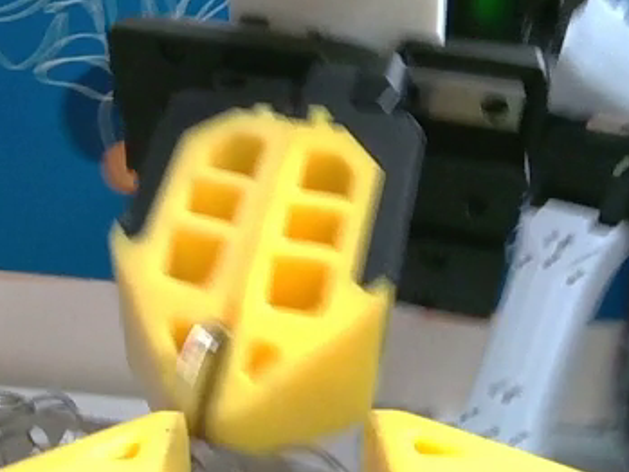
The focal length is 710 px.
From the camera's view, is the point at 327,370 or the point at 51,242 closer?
the point at 327,370

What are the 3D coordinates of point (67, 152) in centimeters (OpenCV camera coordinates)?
(-26.1, -8.8, 72.8)

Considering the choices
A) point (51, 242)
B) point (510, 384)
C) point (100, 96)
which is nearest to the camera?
point (510, 384)

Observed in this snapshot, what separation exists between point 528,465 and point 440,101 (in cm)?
10.1

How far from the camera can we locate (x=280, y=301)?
125mm

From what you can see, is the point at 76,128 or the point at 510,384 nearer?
the point at 510,384

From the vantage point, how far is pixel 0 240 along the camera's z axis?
29.82 inches

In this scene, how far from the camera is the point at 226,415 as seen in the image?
0.109 metres

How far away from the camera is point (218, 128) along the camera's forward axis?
0.453 ft

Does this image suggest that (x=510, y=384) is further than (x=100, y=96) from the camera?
No

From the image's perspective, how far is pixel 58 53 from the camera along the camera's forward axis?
2.276 ft

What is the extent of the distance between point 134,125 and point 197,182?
0.047 meters

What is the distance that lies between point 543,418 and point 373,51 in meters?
0.374

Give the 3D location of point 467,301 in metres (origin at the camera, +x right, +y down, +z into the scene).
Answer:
(0.037, 0.016, 0.179)

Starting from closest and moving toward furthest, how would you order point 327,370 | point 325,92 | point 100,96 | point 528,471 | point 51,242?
point 528,471 → point 327,370 → point 325,92 → point 100,96 → point 51,242

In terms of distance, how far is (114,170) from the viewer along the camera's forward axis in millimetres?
735

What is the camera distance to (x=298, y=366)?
0.369 ft

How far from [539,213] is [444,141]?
33.3 cm

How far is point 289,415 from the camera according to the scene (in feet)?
0.377

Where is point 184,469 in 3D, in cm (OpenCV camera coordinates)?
(-1.7, 3.0, 9.2)

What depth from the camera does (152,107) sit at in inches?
6.52

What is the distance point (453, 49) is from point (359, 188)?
0.050 m

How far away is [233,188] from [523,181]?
7.1 cm
